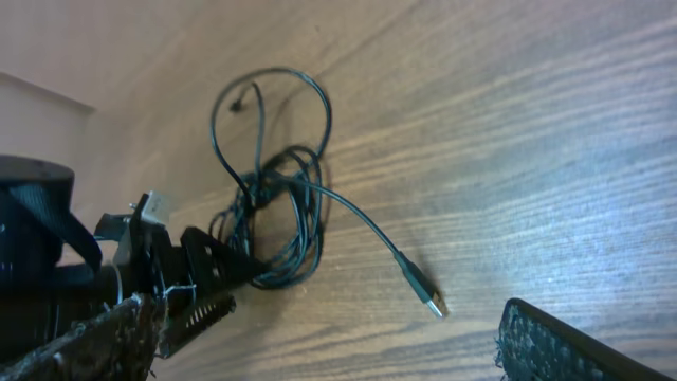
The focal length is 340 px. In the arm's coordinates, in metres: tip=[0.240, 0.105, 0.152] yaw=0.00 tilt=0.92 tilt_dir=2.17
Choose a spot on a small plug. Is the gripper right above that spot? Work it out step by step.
Small plug: pixel (424, 287)
Going straight down, the gripper lands at: (487, 302)
Gap right in the image: about -0.039 m
Gap up in the image: about 0.009 m
Image right, in the arm's axes = (cos(yaw), sin(yaw)) = (cos(0.00), sin(0.00)) = (1.000, 0.000)
Image up, in the arm's axes = (-sin(yaw), cos(yaw)) = (0.000, 1.000)
Move = gap right * image right + gap up * image up = -0.039 * (1.000, 0.000) + 0.009 * (0.000, 1.000) = (-0.039, 0.009) m
Target = tip + move = (0.240, 0.105) + (-0.039, 0.009) = (0.201, 0.114) m
Length of the move = sqrt((-0.039)^2 + 0.009^2) = 0.040 m
Lined up (within 0.02 m)? 0.040 >= 0.02, so no
